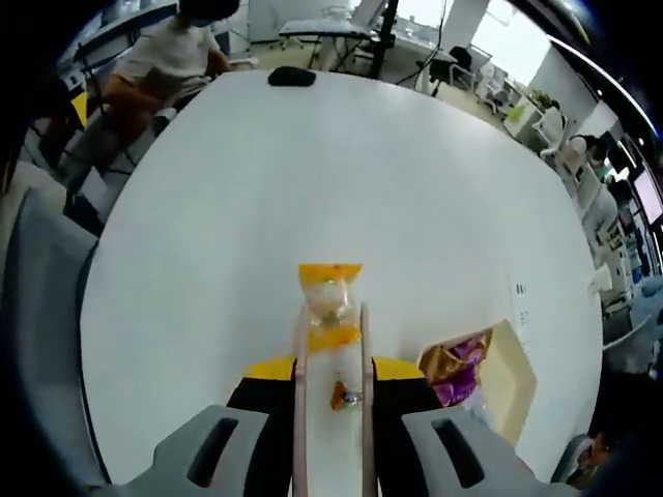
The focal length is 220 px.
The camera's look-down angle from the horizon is 65°.
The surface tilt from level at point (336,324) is 14°.
